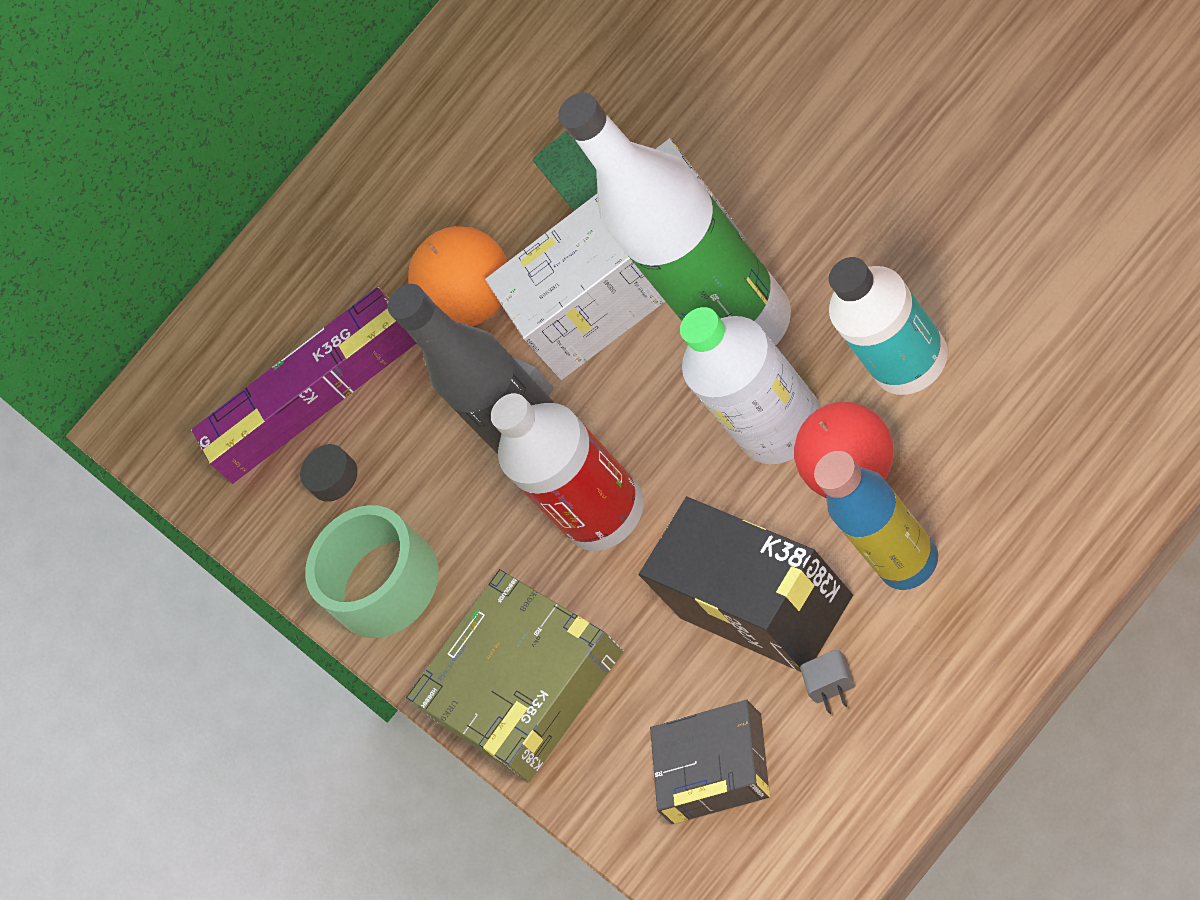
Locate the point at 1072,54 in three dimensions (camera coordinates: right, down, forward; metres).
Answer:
(0.366, -0.306, 2.560)

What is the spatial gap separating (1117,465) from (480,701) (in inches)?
19.79

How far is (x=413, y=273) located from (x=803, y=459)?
1.353ft

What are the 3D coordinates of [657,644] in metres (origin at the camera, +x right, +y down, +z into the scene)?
(0.043, 0.145, 2.467)

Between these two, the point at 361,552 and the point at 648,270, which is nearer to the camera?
the point at 648,270

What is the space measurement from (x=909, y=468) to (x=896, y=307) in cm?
12.4

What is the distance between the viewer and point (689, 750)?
7.799ft

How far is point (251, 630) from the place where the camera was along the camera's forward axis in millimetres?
3475

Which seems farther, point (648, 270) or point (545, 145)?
point (545, 145)

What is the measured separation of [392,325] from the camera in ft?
8.820

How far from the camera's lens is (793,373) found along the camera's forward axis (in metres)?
2.462

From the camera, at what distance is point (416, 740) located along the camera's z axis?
3311mm

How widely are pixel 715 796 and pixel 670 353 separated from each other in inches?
15.88

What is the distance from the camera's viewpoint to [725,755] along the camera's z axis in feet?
7.748

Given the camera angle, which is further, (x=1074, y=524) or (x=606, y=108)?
(x=606, y=108)

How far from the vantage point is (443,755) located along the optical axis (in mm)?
3288

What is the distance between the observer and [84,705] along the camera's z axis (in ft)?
11.571

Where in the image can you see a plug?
[827,677]
